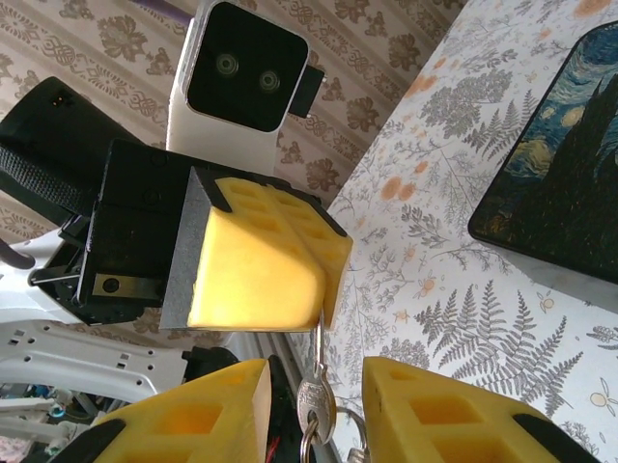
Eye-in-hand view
1. Which direction along each gripper axis, and how far, to get the fingertips on the box near (560, 182), in centimeters?
right: 15.4, up: 0.1 and forward: 15.2
2. What distance lies between the key near (317, 398) and the tips of the gripper, in centimeters? Just the number.
0.6
